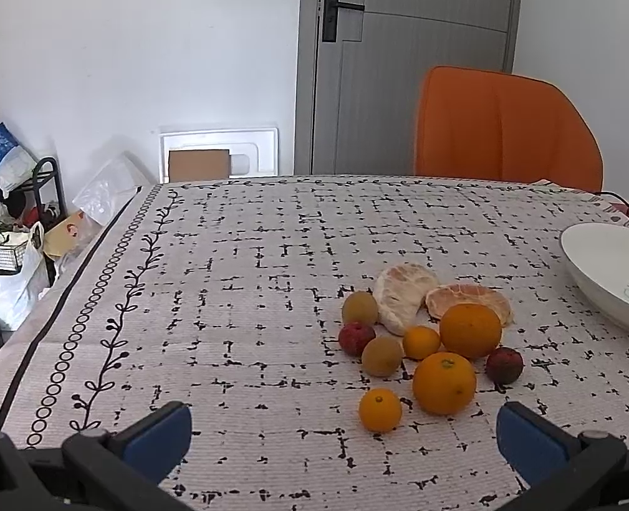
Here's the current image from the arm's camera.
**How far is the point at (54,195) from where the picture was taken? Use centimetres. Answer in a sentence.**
The range from the camera to the point at (54,195) is 175.0 cm.

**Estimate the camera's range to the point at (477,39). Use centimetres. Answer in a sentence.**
The point at (477,39) appears at a camera distance of 168.5 cm.

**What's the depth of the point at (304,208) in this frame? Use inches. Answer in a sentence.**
The camera sees the point at (304,208) at a depth of 21.1 in.

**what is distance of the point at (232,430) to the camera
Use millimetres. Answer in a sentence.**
From where the picture was taken, the point at (232,430) is about 247 mm away.

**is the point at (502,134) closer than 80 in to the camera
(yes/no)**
yes

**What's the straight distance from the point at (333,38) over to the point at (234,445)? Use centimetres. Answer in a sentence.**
A string stretched from the point at (333,38) to the point at (234,445) would measure 169.8 cm.

